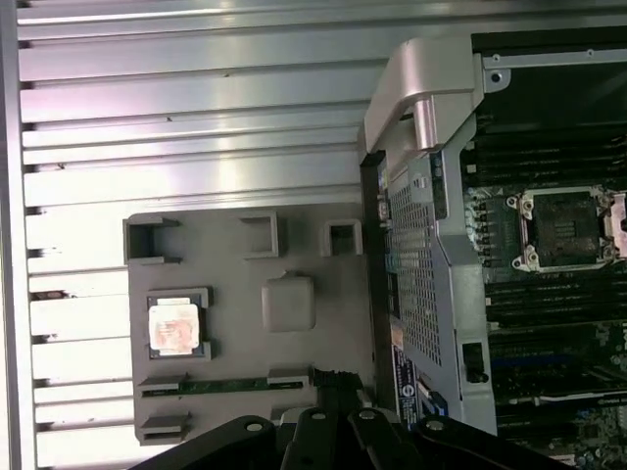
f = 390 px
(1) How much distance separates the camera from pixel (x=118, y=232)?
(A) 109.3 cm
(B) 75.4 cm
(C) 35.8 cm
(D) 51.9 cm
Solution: (C) 35.8 cm
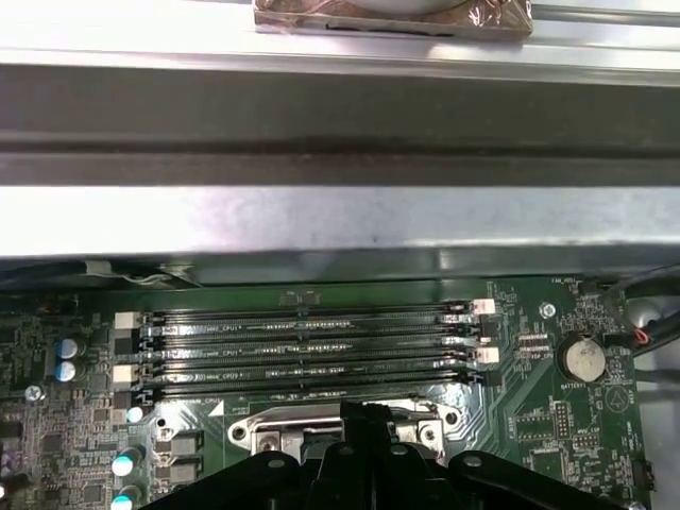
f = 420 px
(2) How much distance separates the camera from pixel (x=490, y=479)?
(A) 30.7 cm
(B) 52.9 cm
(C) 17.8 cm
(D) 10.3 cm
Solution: (D) 10.3 cm
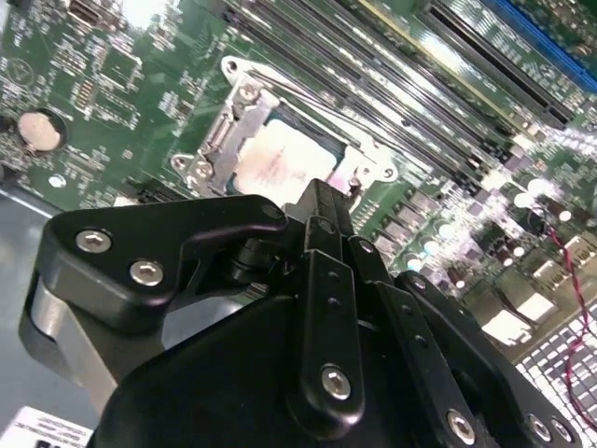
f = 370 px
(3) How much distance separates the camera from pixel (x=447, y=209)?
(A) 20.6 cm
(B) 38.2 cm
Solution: (A) 20.6 cm
